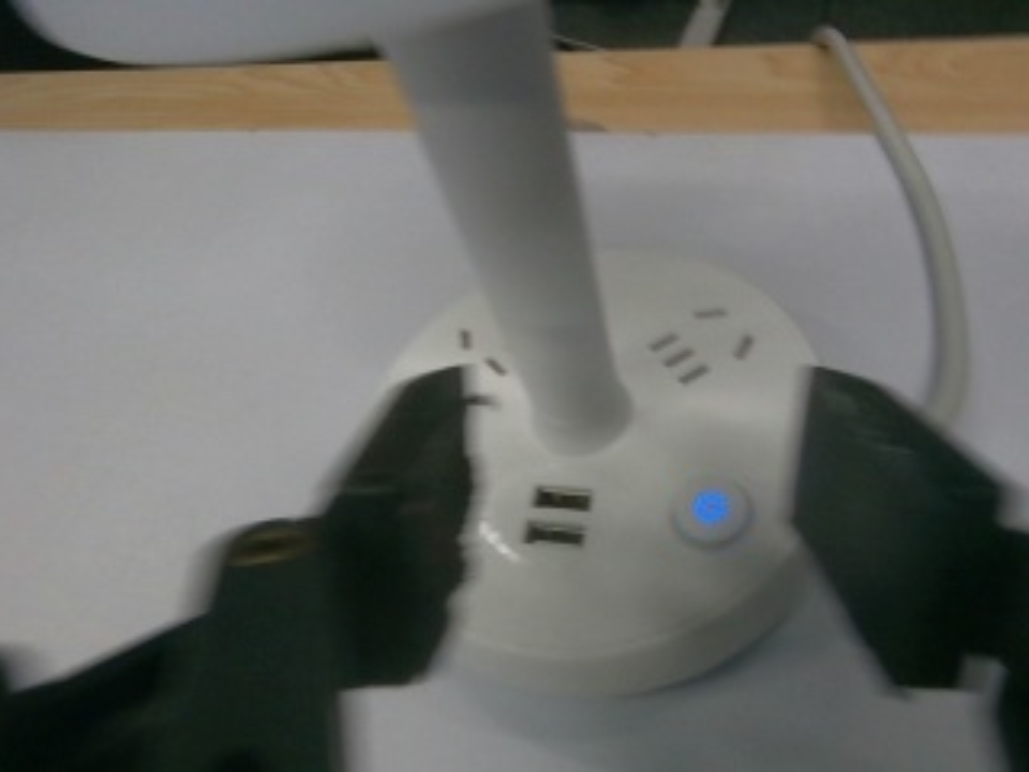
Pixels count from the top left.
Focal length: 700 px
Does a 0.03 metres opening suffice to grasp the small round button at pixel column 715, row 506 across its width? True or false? true
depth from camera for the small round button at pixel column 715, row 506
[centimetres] Looks like 14.8 centimetres.
